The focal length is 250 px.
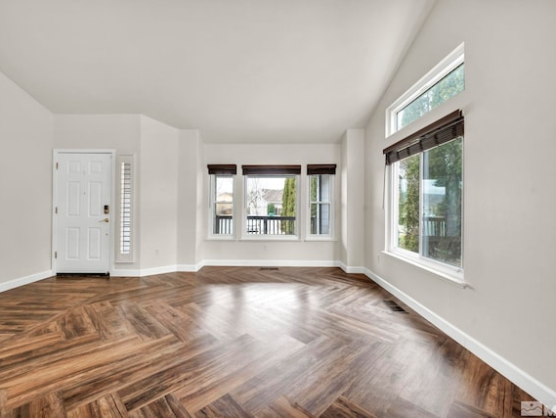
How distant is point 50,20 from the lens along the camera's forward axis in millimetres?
2624

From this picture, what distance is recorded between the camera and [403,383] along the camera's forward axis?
65.5 inches

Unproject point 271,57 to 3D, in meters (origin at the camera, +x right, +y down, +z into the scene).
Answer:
(-0.09, -1.87, 3.13)

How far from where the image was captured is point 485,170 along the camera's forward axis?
202cm

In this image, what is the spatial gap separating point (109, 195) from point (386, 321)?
14.3ft

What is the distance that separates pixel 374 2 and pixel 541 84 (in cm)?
174

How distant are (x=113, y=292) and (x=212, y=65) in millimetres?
3254

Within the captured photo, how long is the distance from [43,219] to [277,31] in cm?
437

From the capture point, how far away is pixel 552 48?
155 centimetres

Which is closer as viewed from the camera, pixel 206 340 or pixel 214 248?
pixel 206 340

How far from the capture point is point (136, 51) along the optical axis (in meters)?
2.99

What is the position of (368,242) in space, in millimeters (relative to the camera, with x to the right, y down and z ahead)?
(1523, 561, 4358)

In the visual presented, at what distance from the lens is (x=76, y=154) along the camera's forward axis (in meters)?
4.06

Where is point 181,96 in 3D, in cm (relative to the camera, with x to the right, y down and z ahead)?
(-145, -168, 373)

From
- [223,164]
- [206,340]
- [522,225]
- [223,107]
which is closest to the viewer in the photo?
[522,225]

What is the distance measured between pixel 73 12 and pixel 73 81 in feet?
3.79

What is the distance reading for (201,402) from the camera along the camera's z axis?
1.43 m

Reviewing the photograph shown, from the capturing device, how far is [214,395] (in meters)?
1.49

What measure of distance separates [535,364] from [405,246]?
191 cm

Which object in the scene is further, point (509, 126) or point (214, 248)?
point (214, 248)

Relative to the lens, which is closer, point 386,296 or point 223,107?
point 386,296

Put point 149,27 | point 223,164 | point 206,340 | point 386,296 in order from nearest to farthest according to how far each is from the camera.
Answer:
point 206,340
point 149,27
point 386,296
point 223,164

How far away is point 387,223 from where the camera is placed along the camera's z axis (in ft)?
12.3
